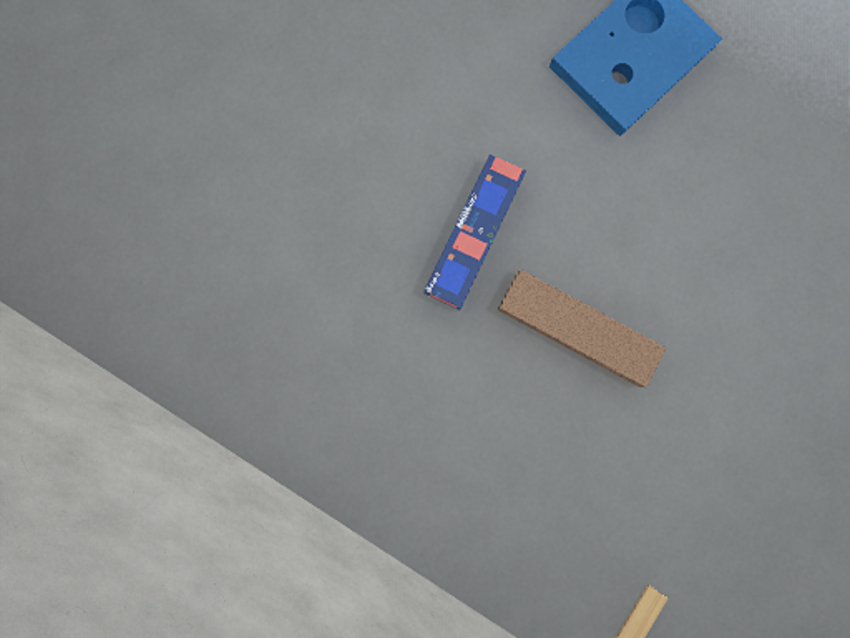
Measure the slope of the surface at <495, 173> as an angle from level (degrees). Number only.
0
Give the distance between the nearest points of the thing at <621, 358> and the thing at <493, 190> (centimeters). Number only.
3.5
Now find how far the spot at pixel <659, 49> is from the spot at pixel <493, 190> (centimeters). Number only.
23.6
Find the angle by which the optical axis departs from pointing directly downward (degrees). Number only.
5
